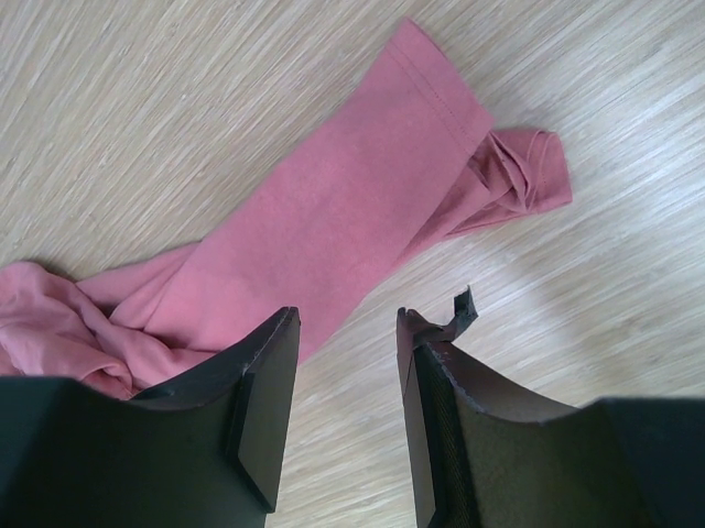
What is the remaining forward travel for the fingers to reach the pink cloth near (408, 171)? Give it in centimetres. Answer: 11.1 cm
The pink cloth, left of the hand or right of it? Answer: right
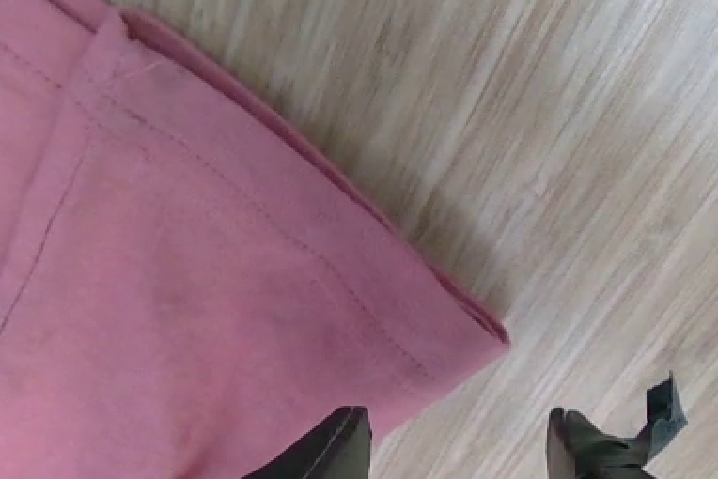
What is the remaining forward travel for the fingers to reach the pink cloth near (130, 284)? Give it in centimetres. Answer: 3.9 cm
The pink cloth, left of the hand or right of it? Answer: left
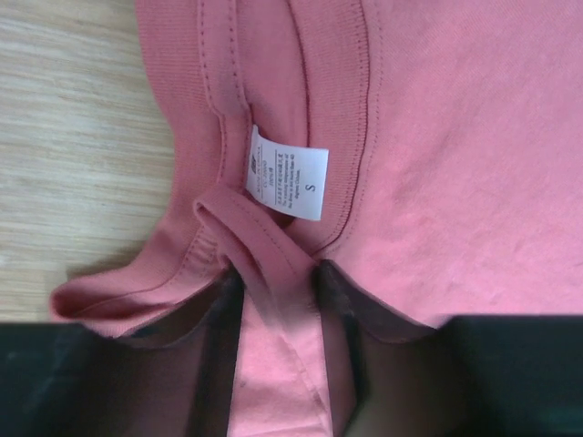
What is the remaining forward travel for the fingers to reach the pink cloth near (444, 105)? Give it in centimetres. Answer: 3.5 cm
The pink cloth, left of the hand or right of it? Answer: right
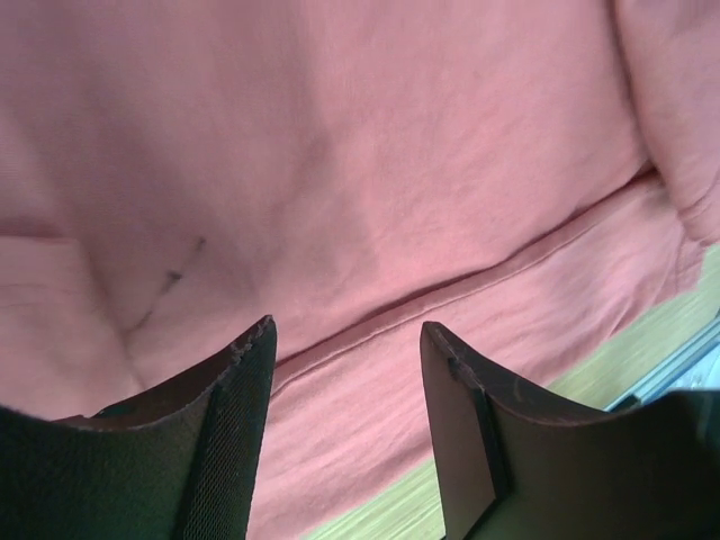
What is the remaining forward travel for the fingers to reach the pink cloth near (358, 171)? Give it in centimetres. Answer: 4.5 cm
